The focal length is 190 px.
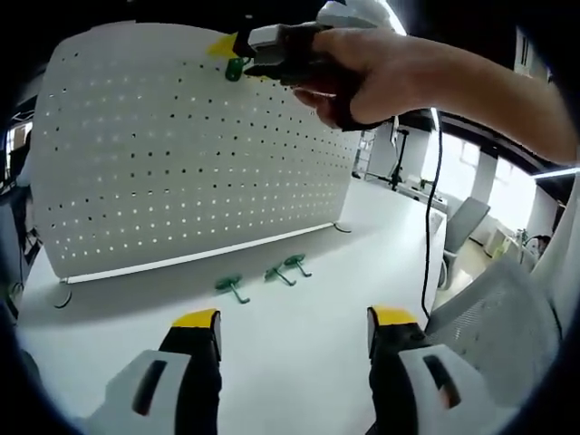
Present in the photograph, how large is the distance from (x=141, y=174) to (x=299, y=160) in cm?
29.2

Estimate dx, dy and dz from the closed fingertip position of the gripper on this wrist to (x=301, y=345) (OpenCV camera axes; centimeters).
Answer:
(1.3, 10.0, 7.3)

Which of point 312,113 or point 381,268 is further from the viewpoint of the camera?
point 381,268

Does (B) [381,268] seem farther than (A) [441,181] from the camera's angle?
No

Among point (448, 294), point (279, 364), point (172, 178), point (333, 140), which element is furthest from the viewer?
point (448, 294)

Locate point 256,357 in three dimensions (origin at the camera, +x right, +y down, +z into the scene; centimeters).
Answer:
(-3.9, 15.1, 17.1)

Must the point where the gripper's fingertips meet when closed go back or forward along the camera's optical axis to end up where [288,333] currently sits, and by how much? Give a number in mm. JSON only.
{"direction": "forward", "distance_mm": 88}

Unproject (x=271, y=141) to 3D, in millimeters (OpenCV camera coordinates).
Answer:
(-37, -139, 314)

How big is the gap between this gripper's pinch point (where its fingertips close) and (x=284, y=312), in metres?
0.142

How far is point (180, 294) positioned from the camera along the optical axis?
223 millimetres

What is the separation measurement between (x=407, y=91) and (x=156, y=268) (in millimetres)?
379

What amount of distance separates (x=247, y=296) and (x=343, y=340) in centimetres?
14.8

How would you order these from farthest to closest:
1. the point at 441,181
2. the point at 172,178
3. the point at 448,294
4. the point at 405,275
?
the point at 441,181 → the point at 448,294 → the point at 405,275 → the point at 172,178

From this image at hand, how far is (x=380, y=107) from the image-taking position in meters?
0.114

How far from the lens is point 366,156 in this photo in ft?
14.445

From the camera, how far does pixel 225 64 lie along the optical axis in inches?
7.66

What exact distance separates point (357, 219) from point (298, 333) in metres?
0.543

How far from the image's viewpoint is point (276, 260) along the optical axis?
0.358 meters

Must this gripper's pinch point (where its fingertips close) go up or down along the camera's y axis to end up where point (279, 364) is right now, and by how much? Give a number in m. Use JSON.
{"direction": "down", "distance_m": 0.107}

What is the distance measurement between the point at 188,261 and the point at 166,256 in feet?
0.138

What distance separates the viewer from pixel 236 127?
260 millimetres

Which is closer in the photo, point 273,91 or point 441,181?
point 273,91

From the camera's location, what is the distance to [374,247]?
48.8 centimetres

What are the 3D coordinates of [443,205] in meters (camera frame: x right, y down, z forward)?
(2.701, -0.289, 2.632)

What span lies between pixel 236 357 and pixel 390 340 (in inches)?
6.77

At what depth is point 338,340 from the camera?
0.210m

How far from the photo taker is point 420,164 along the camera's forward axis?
4.284m
